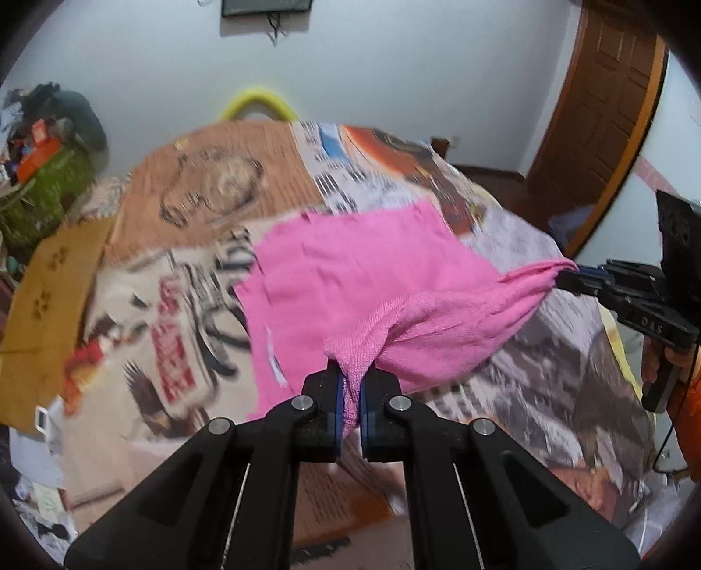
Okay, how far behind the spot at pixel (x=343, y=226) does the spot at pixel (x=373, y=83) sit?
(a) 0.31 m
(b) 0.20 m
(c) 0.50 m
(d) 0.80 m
d
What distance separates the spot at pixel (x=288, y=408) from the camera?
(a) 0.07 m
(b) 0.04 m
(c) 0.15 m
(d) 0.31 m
a
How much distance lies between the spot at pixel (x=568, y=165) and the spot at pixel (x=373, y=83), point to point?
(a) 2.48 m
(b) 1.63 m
b
